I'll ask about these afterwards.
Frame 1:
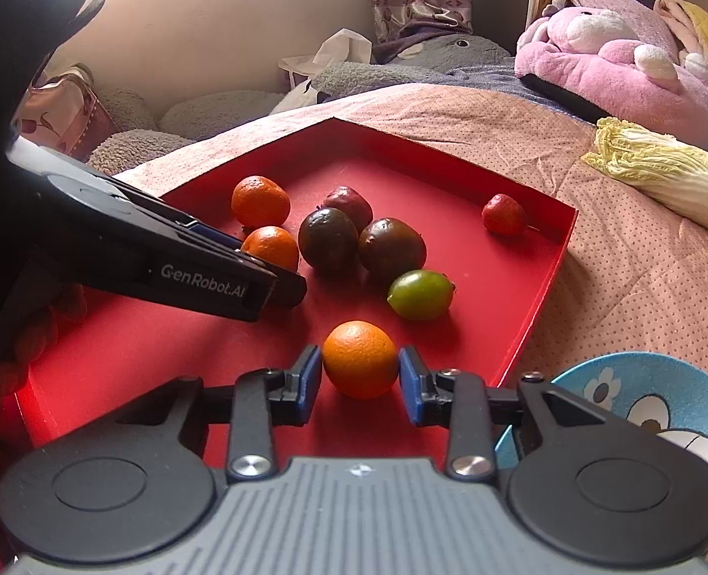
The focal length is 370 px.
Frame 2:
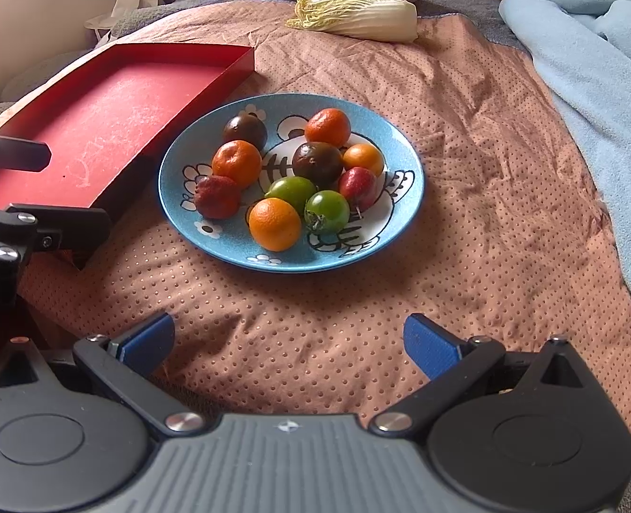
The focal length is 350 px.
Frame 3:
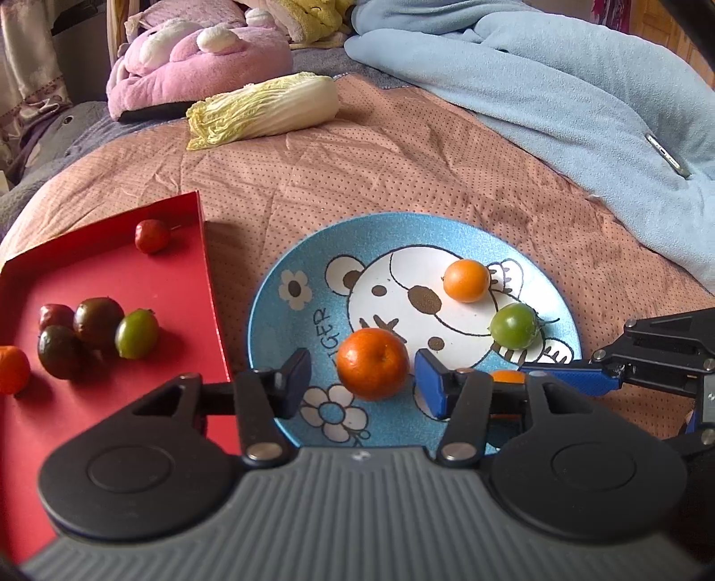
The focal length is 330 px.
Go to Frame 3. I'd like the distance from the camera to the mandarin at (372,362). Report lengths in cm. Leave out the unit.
15.9
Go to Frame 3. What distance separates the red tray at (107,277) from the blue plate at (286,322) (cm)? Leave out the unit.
17.3
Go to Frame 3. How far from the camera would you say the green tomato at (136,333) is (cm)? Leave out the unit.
16.6
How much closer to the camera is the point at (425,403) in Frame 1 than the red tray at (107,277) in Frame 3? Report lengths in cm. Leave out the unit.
12.4
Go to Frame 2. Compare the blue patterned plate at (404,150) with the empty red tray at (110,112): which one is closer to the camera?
blue patterned plate
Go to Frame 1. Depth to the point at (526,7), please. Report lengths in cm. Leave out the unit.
108.2
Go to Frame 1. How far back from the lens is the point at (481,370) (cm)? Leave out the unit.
18.1
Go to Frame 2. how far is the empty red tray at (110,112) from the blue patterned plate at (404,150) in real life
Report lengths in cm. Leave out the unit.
32.4
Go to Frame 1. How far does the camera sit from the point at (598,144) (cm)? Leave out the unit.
32.8
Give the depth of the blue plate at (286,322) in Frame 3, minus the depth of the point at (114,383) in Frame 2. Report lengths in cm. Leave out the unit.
13.6
